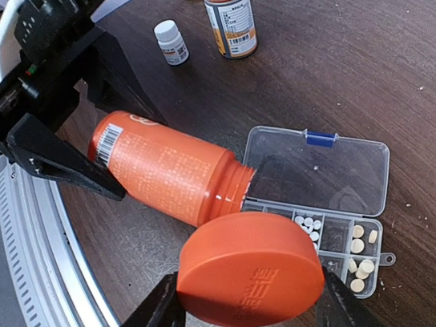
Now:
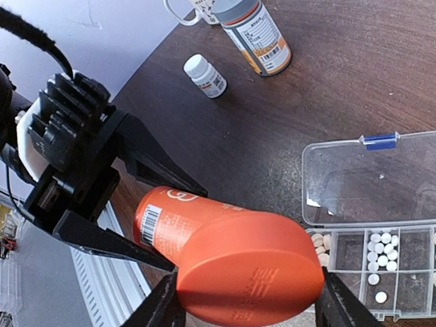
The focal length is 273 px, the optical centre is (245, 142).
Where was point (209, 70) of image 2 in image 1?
[177, 38]
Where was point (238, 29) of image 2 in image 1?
[219, 8]
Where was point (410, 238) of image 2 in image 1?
[332, 226]
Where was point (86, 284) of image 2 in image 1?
[7, 225]
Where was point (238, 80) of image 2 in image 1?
[200, 55]
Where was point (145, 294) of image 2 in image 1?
[70, 242]
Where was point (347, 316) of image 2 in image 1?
on the gripper
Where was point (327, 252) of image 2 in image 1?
hidden
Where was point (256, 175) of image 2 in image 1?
hidden
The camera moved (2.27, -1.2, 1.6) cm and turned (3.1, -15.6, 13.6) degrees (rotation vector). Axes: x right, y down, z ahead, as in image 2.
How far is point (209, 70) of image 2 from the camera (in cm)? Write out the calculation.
Match in image 1: (177, 38)
Lens distortion: too large to triangulate
Depth by eye: about 33.9 cm
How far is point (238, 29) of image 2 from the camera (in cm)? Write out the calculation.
Match in image 1: (219, 8)
Lens distortion: too large to triangulate
Depth by eye: about 27.2 cm
